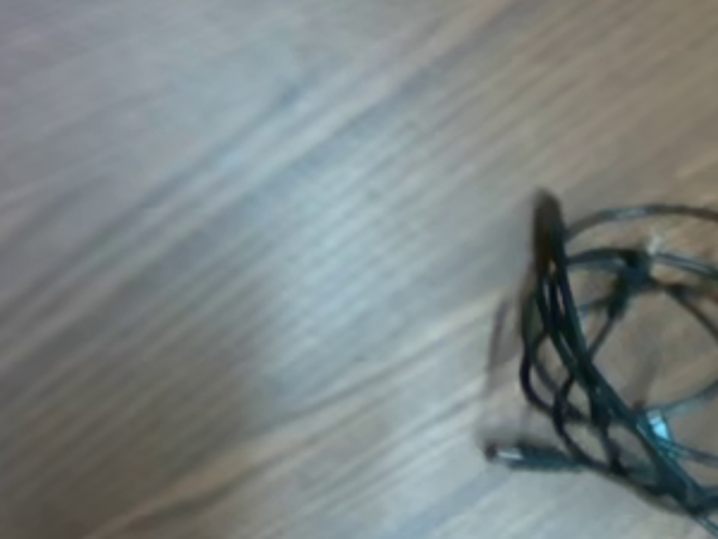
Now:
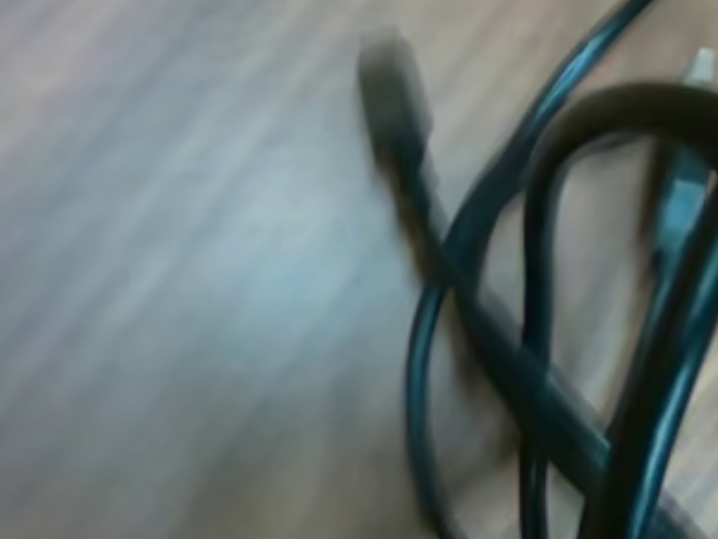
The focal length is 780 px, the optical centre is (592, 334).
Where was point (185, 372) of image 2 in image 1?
[515, 106]
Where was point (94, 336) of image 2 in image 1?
[488, 78]
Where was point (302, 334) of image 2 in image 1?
[560, 110]
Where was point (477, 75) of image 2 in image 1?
[656, 37]
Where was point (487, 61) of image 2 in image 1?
[661, 32]
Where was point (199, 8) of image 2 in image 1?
out of view
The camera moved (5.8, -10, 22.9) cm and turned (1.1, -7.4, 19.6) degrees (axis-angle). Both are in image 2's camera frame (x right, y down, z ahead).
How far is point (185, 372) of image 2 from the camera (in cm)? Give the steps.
Match in image 1: (515, 106)
Lens distortion: small
Corrected for the turn = (515, 106) rotated by (-1.1, 7.4, -19.6) degrees = (546, 146)
Shift in x = 546 − 185 = 361 px
Pixels from centre = 546 − 592 = -46 px
Depth = (focal length × move right − pixels from centre × move ahead) ÷ shift = (780 × 5.8 − (-46) × 22.9) ÷ 361 = (4524 − (-1053.4)) ÷ 361 = 5577.4 ÷ 361 = 15.4 cm
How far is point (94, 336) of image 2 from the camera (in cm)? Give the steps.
Match in image 1: (488, 78)
Lens distortion: small
Corrected for the turn = (488, 78) rotated by (-1.1, 7.4, -19.6) degrees = (512, 130)
Shift in x = 512 − 94 = 418 px
Pixels from centre = 512 − 592 = -80 px
Depth = (focal length × move right − pixels from centre × move ahead) ÷ shift = (780 × 5.8 − (-80) × 22.9) ÷ 418 = (4524 − (-1832)) ÷ 418 = 6356 ÷ 418 = 15.2 cm
